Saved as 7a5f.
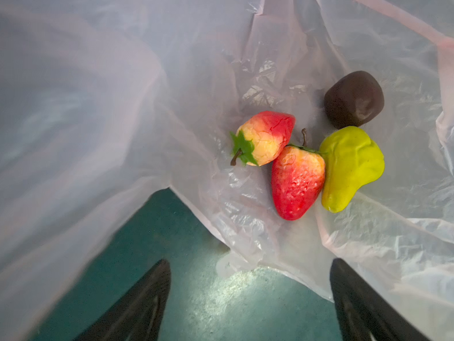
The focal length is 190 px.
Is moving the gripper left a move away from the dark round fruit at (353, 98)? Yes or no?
yes
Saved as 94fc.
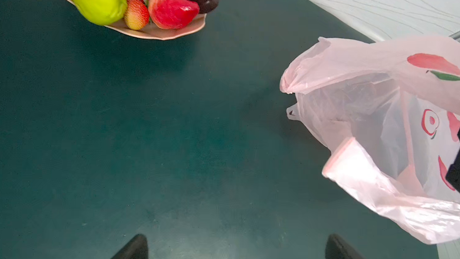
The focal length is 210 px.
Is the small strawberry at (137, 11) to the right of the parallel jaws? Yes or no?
no
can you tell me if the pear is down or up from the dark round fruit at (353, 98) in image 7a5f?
down
